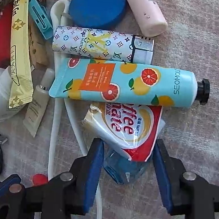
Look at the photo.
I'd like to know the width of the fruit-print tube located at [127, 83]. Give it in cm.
I'd estimate 2.8 centimeters.
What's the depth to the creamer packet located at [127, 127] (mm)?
Roughly 116 millimeters.
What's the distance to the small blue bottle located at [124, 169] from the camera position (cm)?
Somewhere near 11.6 centimeters.
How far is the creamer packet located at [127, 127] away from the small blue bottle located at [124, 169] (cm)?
I get 3.0 centimeters.
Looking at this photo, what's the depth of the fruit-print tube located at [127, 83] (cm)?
It's 11.6 centimeters away.
